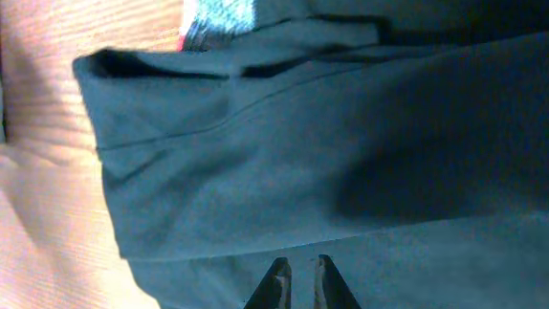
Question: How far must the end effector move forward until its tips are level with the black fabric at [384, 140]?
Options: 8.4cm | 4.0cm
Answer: 4.0cm

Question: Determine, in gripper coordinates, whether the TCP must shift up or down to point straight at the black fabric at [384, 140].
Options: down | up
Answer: up

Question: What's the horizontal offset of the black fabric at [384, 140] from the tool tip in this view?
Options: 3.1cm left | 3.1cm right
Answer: 3.1cm right

